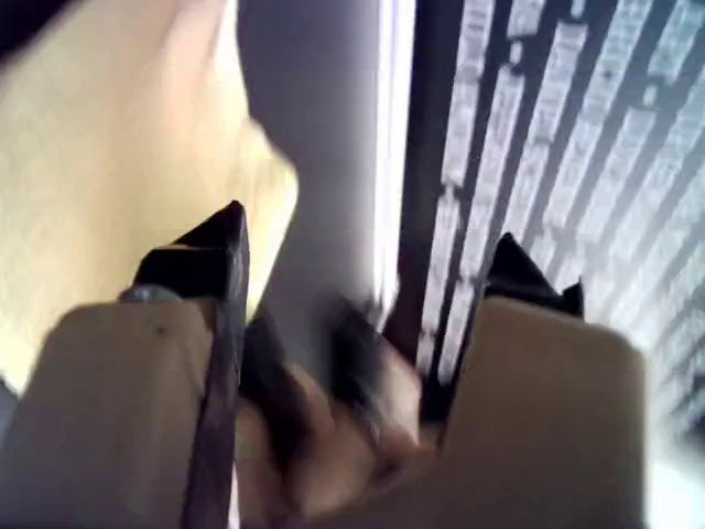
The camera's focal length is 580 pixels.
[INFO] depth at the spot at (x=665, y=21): 49.3 centimeters
